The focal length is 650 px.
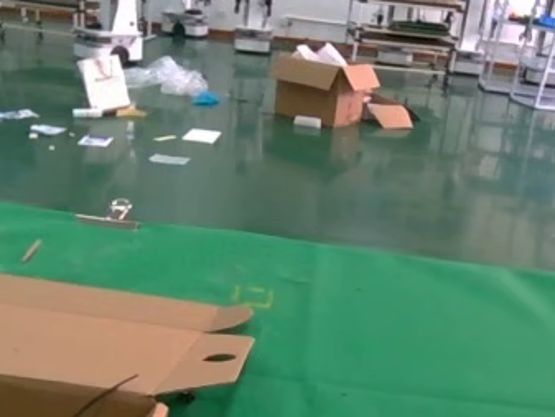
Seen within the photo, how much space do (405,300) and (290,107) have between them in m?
3.882

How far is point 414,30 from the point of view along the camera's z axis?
6.325 meters

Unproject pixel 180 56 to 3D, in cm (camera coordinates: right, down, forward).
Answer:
(-91.2, -141.7, 622.6)

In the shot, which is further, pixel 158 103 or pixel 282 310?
pixel 158 103

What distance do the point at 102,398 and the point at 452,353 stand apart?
0.313 meters

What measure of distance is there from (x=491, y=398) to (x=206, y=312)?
256 millimetres

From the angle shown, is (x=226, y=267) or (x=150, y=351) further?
(x=226, y=267)

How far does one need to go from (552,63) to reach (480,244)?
3.579 m

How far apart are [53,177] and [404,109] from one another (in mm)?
2641

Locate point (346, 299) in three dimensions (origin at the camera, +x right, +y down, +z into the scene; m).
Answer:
(0.069, 0.090, 0.636)

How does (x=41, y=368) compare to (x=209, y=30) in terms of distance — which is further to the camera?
(x=209, y=30)

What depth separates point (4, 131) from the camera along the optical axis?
144.94 inches

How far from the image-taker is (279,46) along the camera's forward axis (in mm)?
6607

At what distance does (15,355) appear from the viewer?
422 millimetres

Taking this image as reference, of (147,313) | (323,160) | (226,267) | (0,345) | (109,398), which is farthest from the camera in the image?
(323,160)

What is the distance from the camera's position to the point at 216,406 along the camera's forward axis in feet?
1.517

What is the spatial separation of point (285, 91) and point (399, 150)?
91.1cm

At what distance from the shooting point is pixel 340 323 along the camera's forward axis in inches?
23.21

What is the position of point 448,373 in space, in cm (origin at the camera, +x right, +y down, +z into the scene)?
(14.3, 13.7, 52.6)

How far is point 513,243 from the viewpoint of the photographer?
9.507 feet

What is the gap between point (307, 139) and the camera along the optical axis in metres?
4.101

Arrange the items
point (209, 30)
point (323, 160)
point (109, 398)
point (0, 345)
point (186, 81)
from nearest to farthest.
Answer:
point (109, 398)
point (0, 345)
point (323, 160)
point (186, 81)
point (209, 30)

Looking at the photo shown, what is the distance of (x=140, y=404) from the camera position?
1.249 feet
